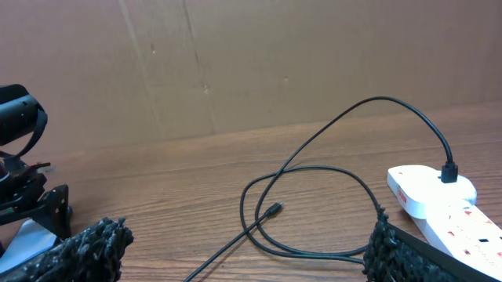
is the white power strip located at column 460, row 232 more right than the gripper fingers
yes
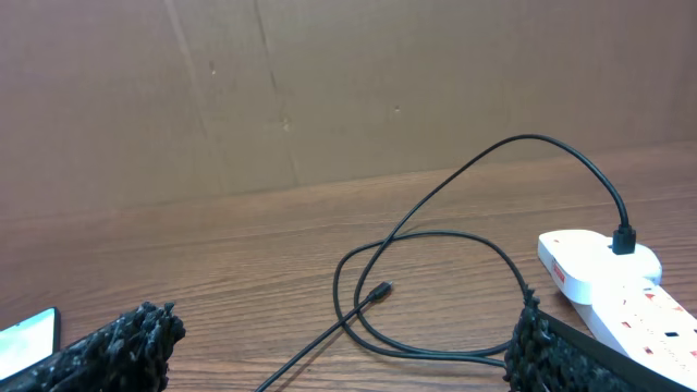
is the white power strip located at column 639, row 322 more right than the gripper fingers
yes
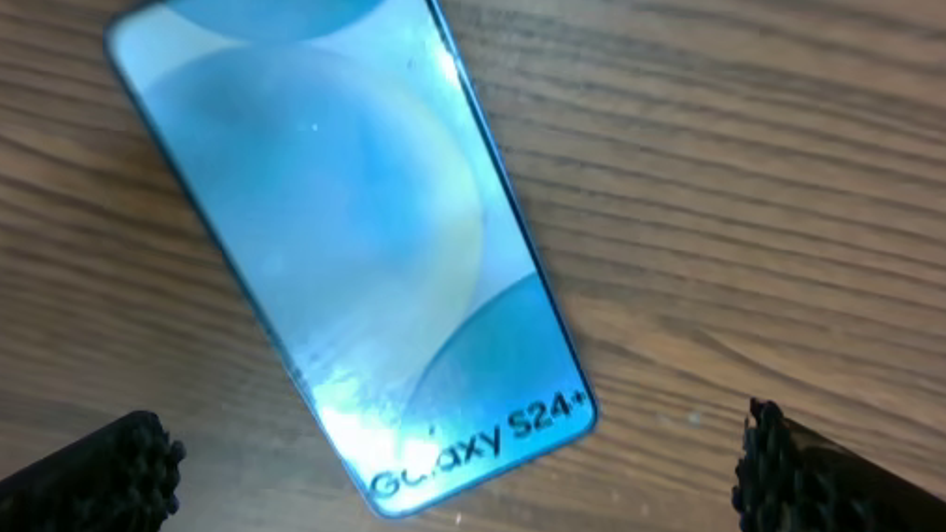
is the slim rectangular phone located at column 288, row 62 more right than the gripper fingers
no
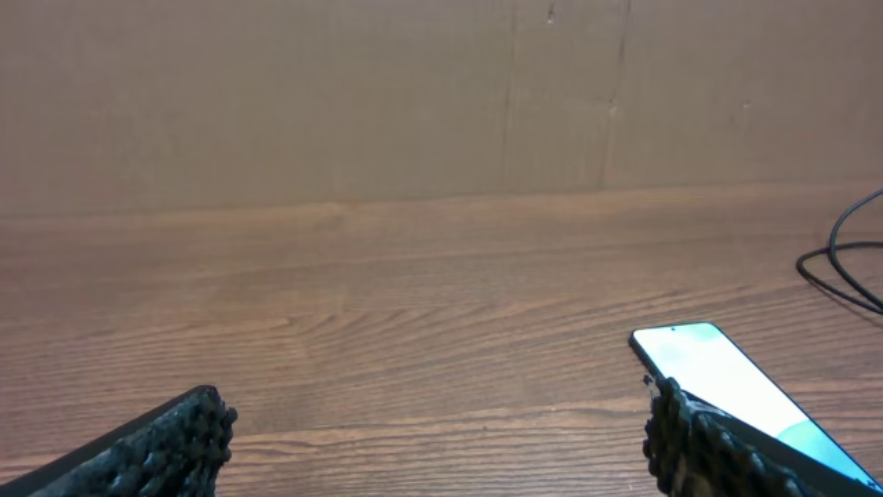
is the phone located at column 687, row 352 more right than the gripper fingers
yes
